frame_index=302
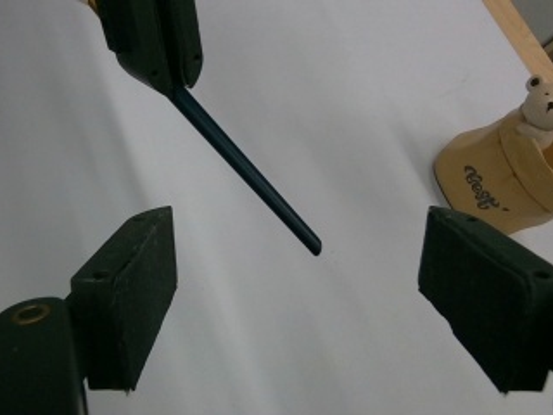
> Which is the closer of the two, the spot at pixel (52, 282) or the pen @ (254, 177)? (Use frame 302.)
pen @ (254, 177)
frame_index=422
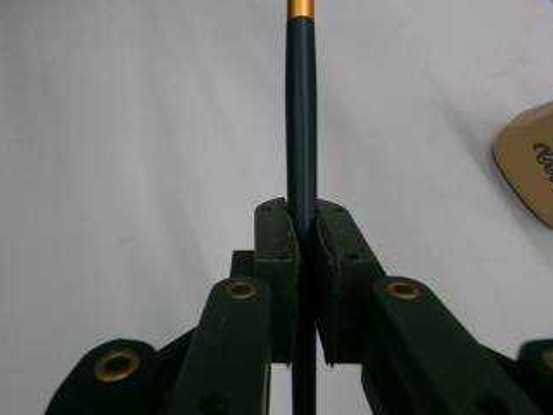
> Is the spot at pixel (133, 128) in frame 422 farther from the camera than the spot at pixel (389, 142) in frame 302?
No
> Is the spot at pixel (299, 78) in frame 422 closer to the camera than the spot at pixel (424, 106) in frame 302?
Yes
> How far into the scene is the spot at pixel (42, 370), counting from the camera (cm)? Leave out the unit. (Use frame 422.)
14.7
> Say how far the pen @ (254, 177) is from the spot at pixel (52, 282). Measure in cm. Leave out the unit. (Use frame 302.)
12.4
